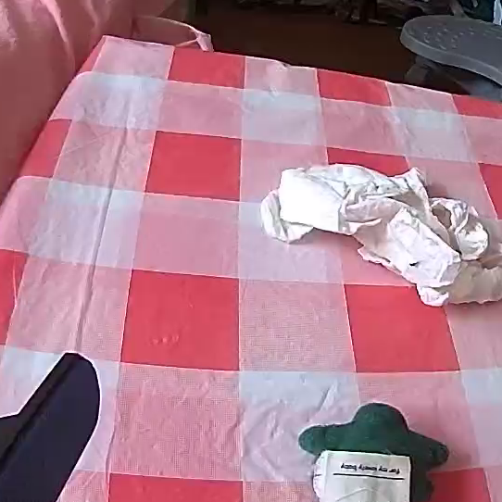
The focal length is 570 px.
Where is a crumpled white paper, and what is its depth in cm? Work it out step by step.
Position in the image: (393, 232)
Opposite edges: (379, 265), (420, 172)
Size in the image = √((420 - 379)² + (265 - 172)²) = 102 px
True size ≈ 5.8 cm
Distance from the camera = focal length × true size / size in the image = 570 × 5.8 / 102 = 32.4 cm
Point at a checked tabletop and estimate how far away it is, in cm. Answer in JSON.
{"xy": [180, 328], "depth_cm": 26.5}
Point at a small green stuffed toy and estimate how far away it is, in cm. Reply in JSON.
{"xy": [372, 481], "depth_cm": 20.6}
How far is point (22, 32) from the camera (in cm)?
35.9
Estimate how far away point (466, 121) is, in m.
0.434
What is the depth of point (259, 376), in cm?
25.6
